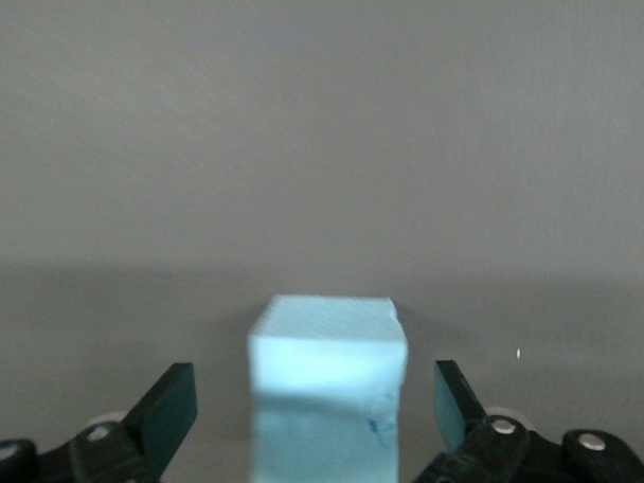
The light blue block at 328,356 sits 2.5 cm from the gripper's fingertips.
